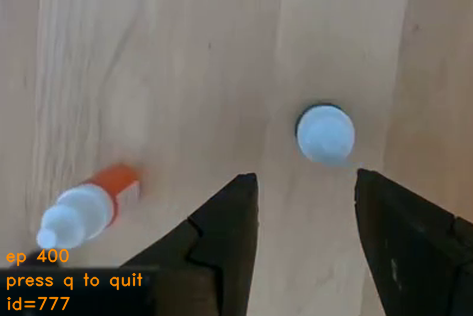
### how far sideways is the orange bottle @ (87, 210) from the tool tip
The horizontal offset in the image from the tool tip to the orange bottle @ (87, 210) is 6.6 centimeters to the left.

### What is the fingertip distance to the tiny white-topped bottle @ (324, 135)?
Measured from the fingertips, the tiny white-topped bottle @ (324, 135) is 2.5 centimeters away.

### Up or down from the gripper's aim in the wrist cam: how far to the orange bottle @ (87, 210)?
In the gripper's frame, the orange bottle @ (87, 210) sits relative to its pointing line, up or down, at 1.3 centimeters down.

